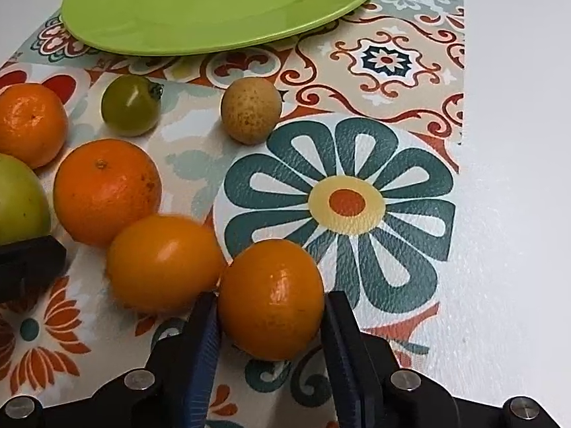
How wide do my fingers need to spread to hold the small orange? -> about 29 millimeters
How far is the small orange from me, looking through this camera? -> about 104 millimeters
